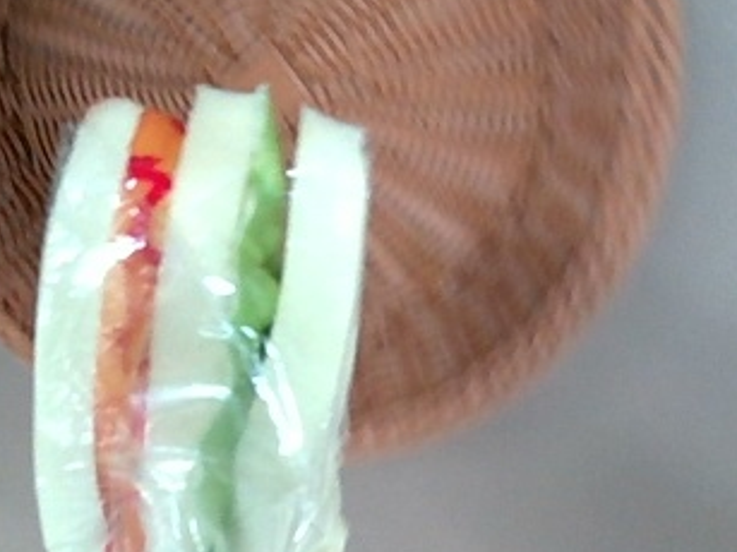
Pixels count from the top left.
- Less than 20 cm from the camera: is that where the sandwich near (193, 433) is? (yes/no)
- Yes
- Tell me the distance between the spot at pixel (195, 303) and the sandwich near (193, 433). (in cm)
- About 1.8 cm
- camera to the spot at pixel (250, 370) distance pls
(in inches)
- About 5.1 in
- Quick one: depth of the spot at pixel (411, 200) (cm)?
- About 39.2 cm
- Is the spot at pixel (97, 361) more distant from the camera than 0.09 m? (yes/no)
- Yes
